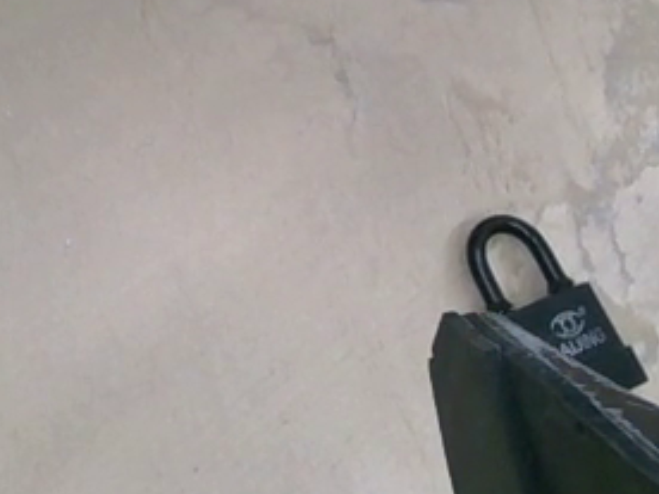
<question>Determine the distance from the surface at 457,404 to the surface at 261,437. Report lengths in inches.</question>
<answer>approximately 10.5 in</answer>
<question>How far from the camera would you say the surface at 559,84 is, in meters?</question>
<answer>approximately 0.518 m</answer>
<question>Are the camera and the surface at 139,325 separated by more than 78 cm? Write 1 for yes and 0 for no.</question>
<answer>0</answer>
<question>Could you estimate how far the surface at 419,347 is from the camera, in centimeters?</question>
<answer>approximately 44.0 cm</answer>
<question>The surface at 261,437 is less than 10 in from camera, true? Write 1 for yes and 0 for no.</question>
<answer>0</answer>
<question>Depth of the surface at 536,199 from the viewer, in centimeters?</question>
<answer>approximately 49.0 cm</answer>
